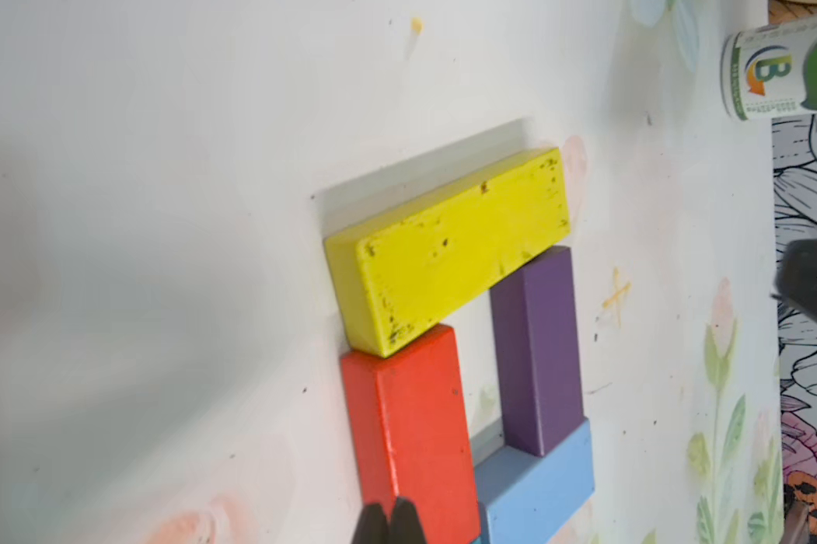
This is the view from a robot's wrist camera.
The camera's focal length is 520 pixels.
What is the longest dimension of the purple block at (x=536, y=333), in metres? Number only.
0.061

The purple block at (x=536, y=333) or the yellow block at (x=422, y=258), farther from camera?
purple block

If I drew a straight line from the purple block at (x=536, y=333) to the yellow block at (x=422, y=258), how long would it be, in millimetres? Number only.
57

